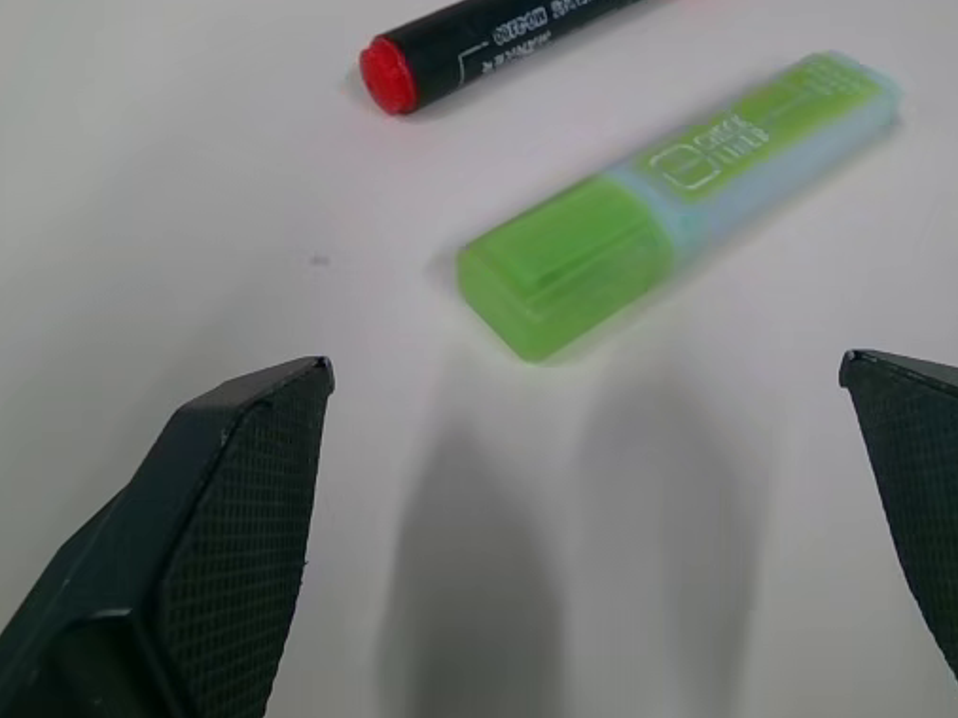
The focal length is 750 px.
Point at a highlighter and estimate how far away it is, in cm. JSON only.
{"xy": [578, 256], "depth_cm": 13.7}
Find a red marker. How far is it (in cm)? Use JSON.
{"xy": [423, 61], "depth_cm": 17.5}
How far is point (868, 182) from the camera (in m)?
0.165
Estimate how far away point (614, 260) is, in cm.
13.9
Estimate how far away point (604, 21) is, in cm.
20.6
